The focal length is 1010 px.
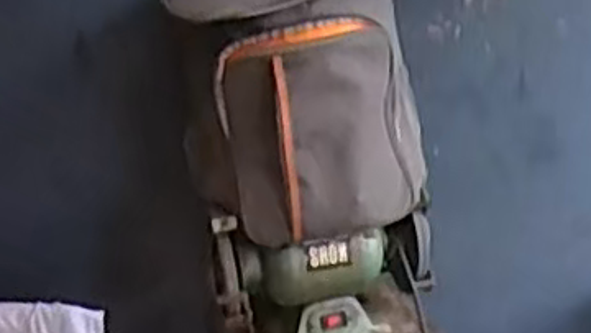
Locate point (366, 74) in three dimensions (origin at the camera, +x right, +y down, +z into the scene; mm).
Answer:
(88, -113, 1248)

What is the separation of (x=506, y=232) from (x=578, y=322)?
0.212 metres

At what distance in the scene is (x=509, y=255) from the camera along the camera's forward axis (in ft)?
5.364

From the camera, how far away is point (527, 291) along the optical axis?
165.3 centimetres

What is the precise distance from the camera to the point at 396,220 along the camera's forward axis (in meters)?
1.315

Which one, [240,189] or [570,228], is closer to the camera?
[240,189]

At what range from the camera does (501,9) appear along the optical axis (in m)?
1.514

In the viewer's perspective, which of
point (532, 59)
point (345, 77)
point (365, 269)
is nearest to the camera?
point (345, 77)

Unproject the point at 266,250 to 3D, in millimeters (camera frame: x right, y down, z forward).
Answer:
(-37, 110, 1329)

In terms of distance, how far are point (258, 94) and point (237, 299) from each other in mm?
265

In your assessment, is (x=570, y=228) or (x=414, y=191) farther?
(x=570, y=228)

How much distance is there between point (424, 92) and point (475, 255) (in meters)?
0.287

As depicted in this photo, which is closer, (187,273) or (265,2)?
(265,2)

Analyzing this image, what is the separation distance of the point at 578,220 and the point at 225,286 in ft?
2.140

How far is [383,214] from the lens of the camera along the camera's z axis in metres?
1.307

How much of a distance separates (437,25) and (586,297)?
538 millimetres

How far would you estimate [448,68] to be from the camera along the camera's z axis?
153.2cm

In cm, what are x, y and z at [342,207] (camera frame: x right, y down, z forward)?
(6.0, 5.2, 128.9)

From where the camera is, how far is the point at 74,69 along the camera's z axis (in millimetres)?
1471

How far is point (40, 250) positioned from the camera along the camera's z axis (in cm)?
165.5

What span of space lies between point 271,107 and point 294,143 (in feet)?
0.198

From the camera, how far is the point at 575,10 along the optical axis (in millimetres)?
1534

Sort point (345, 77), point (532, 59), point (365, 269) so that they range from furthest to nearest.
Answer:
1. point (532, 59)
2. point (365, 269)
3. point (345, 77)
